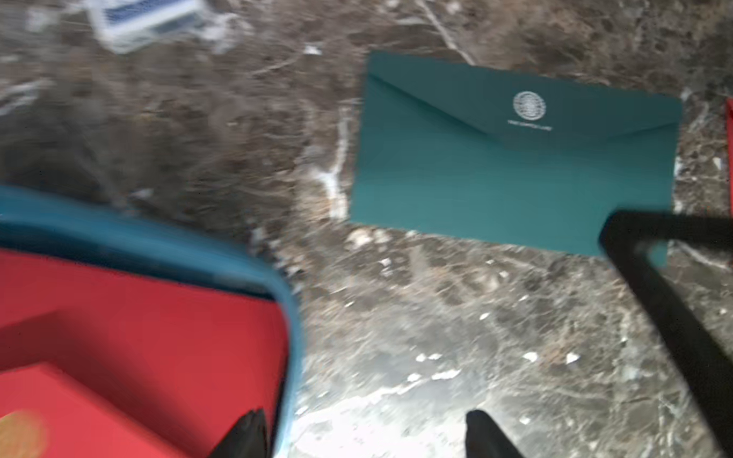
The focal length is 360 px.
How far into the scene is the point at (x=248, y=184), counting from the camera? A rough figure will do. 0.24 m
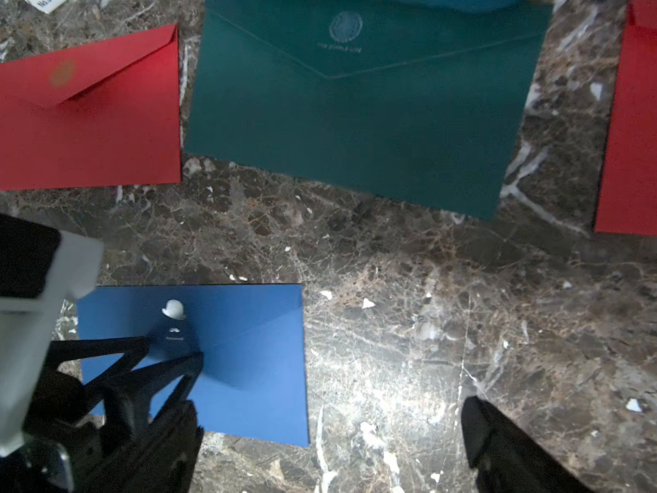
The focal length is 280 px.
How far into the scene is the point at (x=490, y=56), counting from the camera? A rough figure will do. 0.16 m
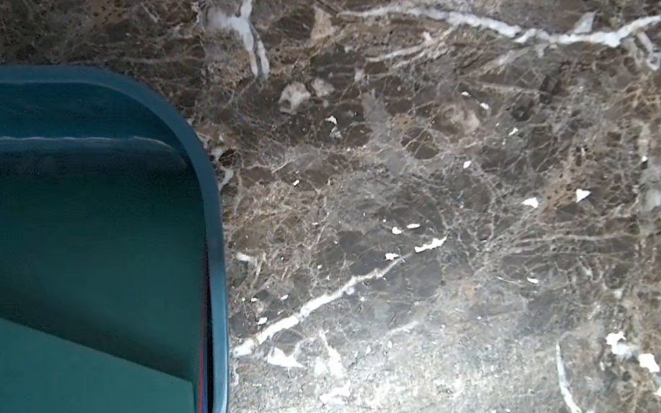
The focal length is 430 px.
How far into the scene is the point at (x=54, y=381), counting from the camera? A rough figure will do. 0.15 m
